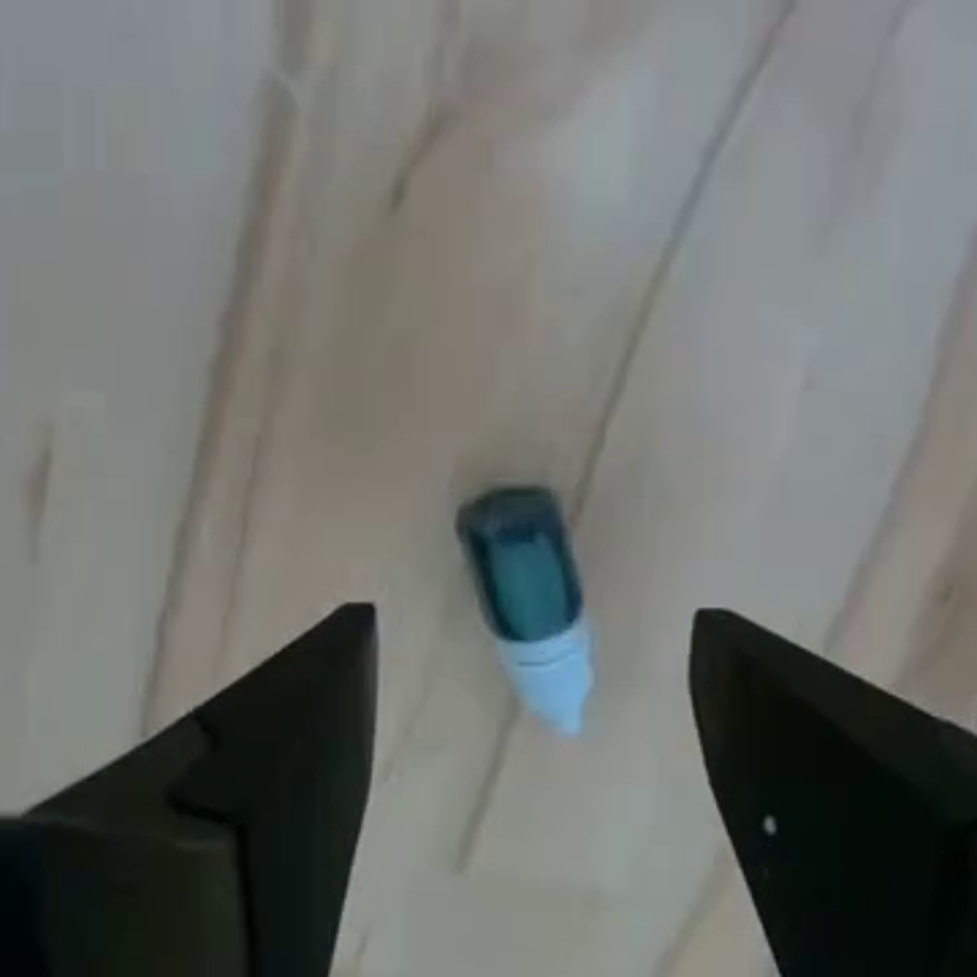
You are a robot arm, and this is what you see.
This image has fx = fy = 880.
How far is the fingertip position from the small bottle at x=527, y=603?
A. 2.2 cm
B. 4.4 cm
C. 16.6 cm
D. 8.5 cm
B. 4.4 cm
